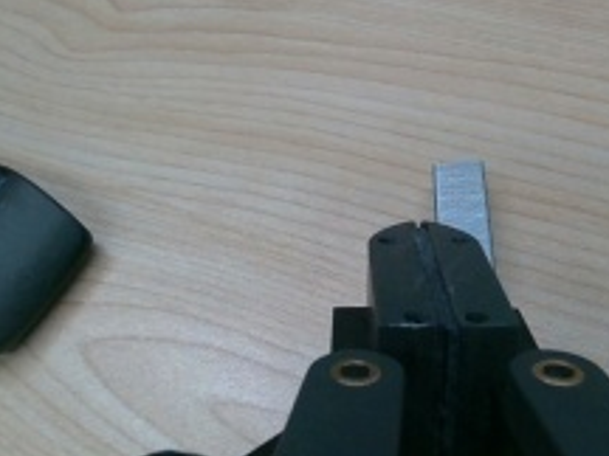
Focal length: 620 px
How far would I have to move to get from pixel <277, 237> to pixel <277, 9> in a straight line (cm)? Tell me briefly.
About 10.1cm apart.
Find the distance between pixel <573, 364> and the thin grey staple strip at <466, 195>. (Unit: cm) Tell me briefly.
Estimated: 8.2cm.
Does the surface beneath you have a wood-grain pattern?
Yes, it has a wood-grain pattern.
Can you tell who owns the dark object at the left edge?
No, I can't tell from the photo.
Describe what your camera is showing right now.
My black gripper is over a light wood-grain surface, with a thin silvery-grey strip just beyond its tips and a dark, rounded-cornered object partly in view at the left.
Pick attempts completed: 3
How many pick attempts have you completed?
3 pick attempts
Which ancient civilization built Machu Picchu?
The Inca
